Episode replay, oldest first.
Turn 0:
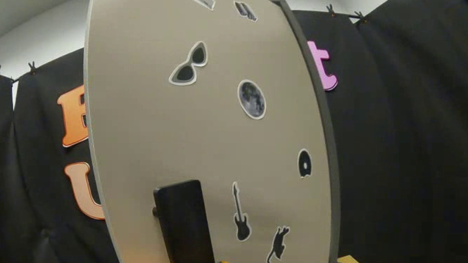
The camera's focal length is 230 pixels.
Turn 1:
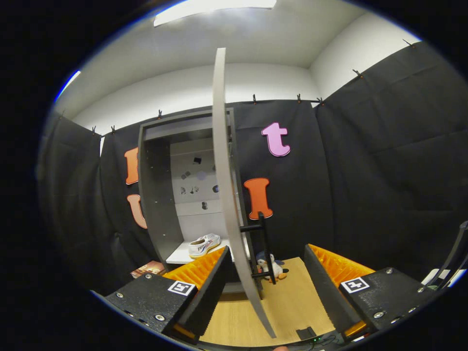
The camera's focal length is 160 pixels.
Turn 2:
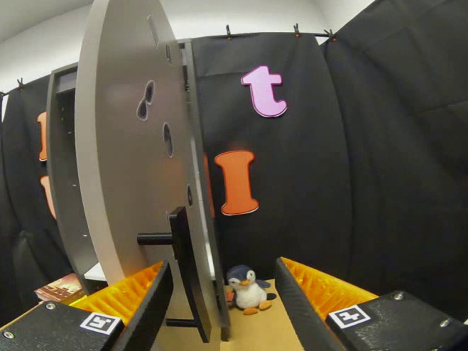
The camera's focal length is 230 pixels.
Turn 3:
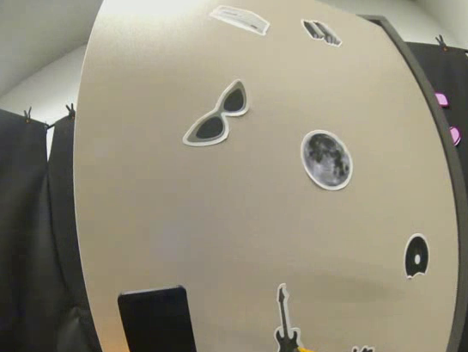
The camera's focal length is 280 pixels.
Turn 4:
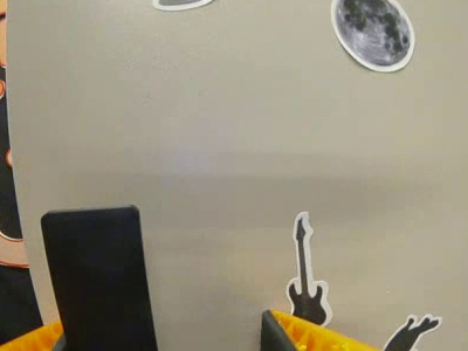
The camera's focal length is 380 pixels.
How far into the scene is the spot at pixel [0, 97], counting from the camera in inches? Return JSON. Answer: {"answer_in": 27}
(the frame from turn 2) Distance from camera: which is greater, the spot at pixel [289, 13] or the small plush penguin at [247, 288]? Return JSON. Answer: {"answer": "spot at pixel [289, 13]"}
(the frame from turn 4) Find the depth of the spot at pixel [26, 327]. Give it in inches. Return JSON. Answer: {"answer_in": 27}
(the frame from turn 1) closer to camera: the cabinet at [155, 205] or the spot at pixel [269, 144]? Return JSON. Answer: {"answer": "cabinet at [155, 205]"}
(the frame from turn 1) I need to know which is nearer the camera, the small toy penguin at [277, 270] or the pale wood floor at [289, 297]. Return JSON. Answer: {"answer": "pale wood floor"}
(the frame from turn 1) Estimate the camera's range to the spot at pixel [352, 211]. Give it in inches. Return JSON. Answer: {"answer_in": 30}
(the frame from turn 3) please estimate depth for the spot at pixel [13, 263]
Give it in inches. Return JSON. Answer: {"answer_in": 29}
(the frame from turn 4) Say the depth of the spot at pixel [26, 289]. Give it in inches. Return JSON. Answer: {"answer_in": 27}
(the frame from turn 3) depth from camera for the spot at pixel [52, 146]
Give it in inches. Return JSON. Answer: {"answer_in": 44}
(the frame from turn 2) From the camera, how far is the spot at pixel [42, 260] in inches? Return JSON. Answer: {"answer_in": 32}
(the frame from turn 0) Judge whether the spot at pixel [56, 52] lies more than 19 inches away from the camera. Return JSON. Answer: {"answer": true}
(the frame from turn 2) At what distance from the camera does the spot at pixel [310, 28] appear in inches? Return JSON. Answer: {"answer_in": 42}
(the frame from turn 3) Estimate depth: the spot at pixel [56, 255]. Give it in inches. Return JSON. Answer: {"answer_in": 35}
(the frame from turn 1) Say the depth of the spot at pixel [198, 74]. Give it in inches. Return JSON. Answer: {"answer_in": 49}
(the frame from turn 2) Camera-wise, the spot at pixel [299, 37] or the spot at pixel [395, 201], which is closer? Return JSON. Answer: {"answer": "spot at pixel [395, 201]"}
